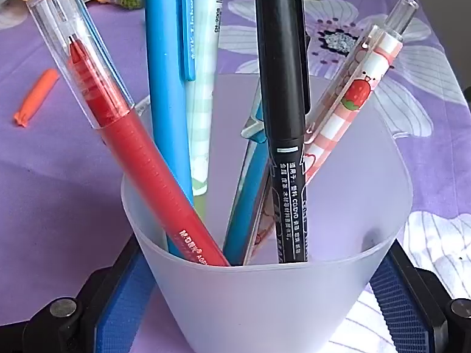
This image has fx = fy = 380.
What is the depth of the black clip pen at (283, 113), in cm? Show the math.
Actual size ≈ 1.0 cm
Edges: (264, 115), (305, 112)
Size in the image = √((305 − 264)² + (115 − 112)²) = 41 px
Depth = focal length × actual size / size in the image = 380 × 1.0 / 41 = 9.3 cm
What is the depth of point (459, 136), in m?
0.243
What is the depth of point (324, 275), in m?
0.081
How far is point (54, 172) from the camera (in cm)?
20.1
